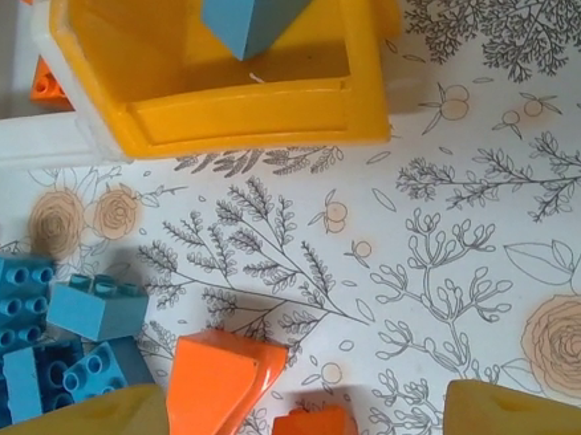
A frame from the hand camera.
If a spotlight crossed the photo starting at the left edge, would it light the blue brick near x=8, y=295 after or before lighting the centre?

Before.

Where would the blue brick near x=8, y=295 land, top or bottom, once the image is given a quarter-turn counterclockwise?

Bottom.

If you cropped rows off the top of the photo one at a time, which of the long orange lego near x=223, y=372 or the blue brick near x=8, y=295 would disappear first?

The blue brick.

